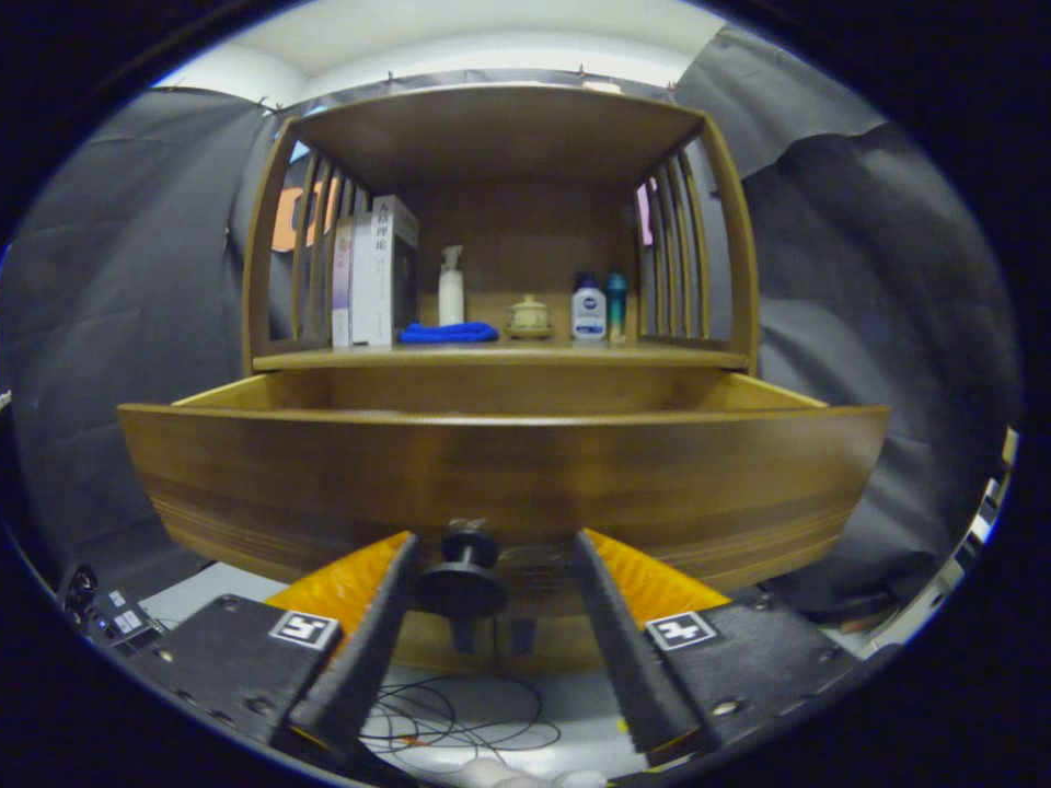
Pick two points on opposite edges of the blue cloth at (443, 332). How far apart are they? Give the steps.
True span ≈ 14.5 cm
Edge pixels: (402, 333), (497, 332)
Span in pixels = √((497 − 402)² + (333 − 332)²) = 95 px
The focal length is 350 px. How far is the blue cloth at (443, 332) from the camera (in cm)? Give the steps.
Depth = focal length × true span ÷ span in pixels = 350 × 14.5 ÷ 95 = 53.4 cm
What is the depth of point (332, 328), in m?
0.51
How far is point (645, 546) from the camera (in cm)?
15.3
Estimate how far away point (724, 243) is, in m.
0.81
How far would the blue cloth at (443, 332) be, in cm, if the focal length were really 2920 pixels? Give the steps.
Depth = focal length × true span ÷ span in pixels = 2920 × 14.5 ÷ 95 = 445.7 cm
